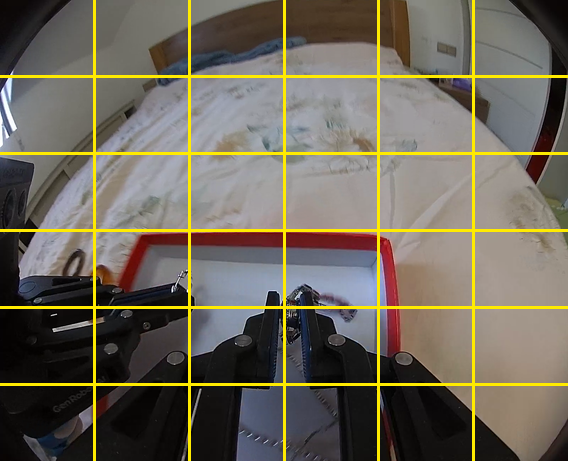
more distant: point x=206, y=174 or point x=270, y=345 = point x=206, y=174
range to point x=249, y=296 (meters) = 0.163
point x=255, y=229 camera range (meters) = 0.198
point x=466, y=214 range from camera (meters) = 0.159
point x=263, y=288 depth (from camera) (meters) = 0.164
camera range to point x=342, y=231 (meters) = 0.177
